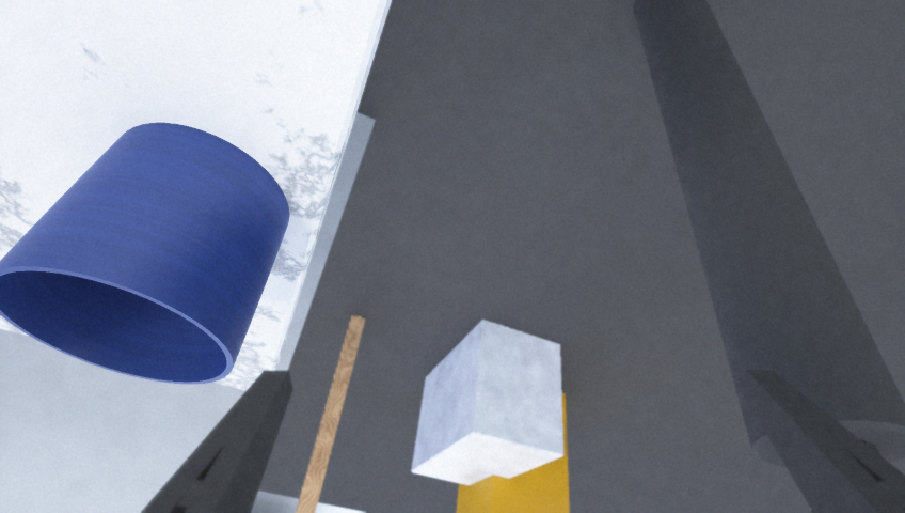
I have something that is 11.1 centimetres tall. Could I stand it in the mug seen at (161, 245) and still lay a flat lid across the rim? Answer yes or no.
no
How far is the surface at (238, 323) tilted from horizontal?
89°
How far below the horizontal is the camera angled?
38°
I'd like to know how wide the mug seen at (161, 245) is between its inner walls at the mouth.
7.5 centimetres
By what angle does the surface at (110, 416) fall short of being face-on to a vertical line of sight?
90°
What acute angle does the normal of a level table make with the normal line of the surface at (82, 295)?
88°
